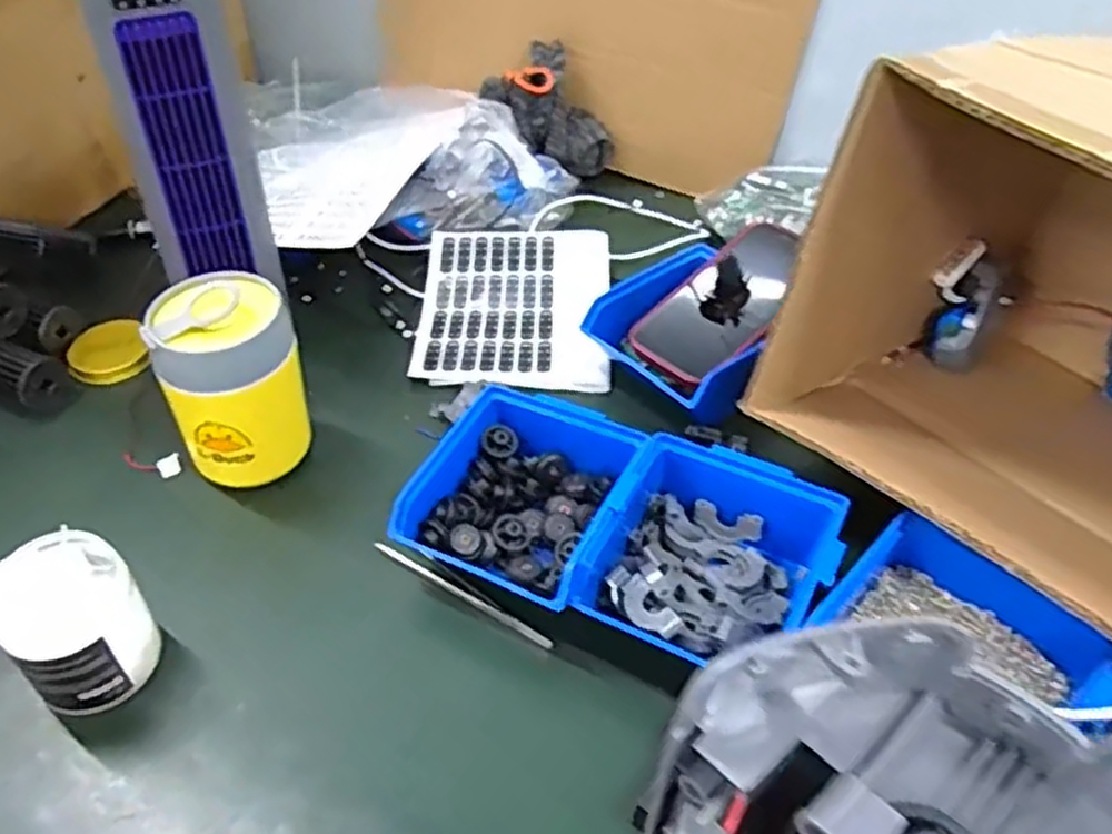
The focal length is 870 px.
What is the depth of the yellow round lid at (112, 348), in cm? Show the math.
Edge pixels: (65, 353), (148, 353)
Real span parallel to the image plane ≈ 7.1 cm
Span in the image = 148 - 65 = 83 px
Distance = focal length × real span / span in the image = 870 × 7.1 / 83 = 74.4 cm
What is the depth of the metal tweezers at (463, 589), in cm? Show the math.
Edge pixels: (375, 542), (554, 645)
Real span parallel to the image plane ≈ 13.1 cm
Span in the image = √((554 - 375)² + (645 - 542)²) = 207 px
Distance = focal length × real span / span in the image = 870 × 13.1 / 207 = 55.1 cm
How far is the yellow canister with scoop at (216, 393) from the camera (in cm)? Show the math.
Edge pixels: (199, 274), (272, 483)
Real span parallel to the image plane ≈ 15.4 cm
Span in the image = √((272 - 199)² + (483 - 274)²) = 221 px
Distance = focal length × real span / span in the image = 870 × 15.4 / 221 = 60.6 cm
